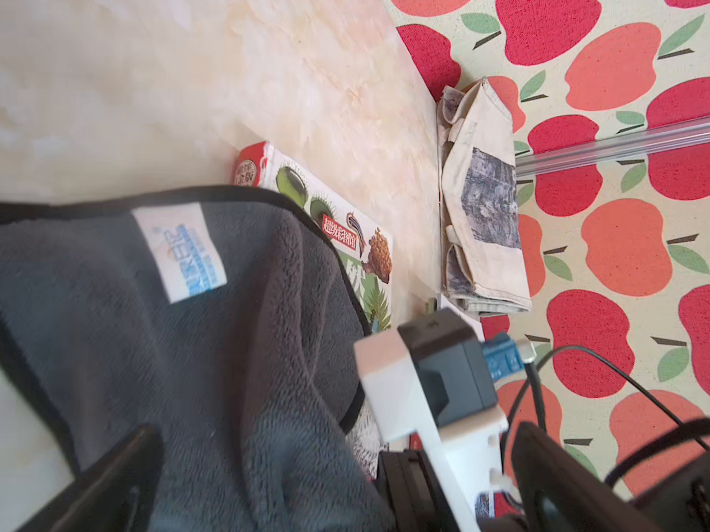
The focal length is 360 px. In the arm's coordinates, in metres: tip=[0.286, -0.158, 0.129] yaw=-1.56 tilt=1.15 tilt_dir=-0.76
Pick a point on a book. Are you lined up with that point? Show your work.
Book: at (364, 252)
Where the gripper would land, going straight down: (111, 396)
Gap right in the picture ≈ 0.174 m
Gap up in the picture ≈ 0.084 m
Picture right, in the arm's axes = (cos(yaw), sin(yaw)) = (cos(-1.56), sin(-1.56)) = (0.011, -1.000)
Picture up, in the arm's axes = (-sin(yaw), cos(yaw)) = (1.000, 0.011)
Move = gap right * picture right + gap up * picture up = 0.174 * (0.011, -1.000) + 0.084 * (1.000, 0.011) = (0.086, -0.173) m
Target = tip + move = (0.286, -0.158) + (0.086, -0.173) = (0.372, -0.331) m
Length of the move = sqrt(0.086^2 + (-0.173)^2) = 0.193 m
Lined up (within 0.02 m)? 0.193 >= 0.02, so no
